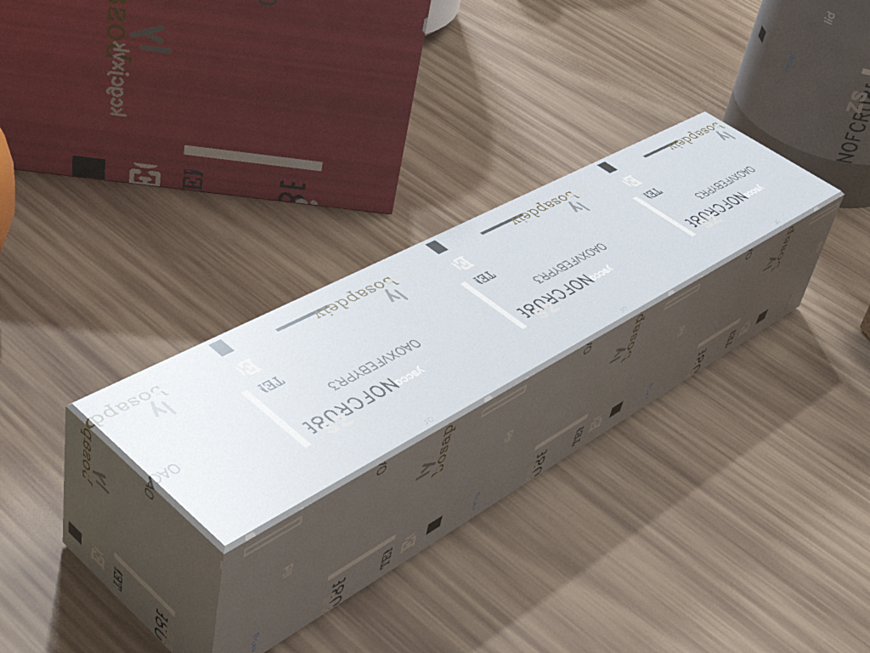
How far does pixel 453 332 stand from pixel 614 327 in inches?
1.38

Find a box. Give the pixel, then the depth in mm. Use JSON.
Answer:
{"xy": [428, 385], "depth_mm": 284}

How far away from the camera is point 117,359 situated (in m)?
0.33

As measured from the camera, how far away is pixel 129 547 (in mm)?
267

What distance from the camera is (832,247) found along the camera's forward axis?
415mm

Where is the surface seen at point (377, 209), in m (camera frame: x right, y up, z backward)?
(-0.015, 0.030, -0.389)

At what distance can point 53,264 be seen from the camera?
1.152ft

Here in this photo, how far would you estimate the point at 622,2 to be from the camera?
0.51m

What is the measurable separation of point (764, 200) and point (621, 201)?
37 millimetres

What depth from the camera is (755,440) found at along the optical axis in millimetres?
345

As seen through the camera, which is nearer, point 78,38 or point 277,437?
point 277,437

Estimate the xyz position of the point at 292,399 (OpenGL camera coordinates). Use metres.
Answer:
(-0.026, -0.013, -0.274)

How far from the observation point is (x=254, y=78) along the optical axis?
0.36m

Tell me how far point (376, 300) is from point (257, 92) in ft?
0.29

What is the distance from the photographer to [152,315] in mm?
343

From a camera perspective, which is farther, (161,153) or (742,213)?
(161,153)

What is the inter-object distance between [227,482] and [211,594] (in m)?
0.02
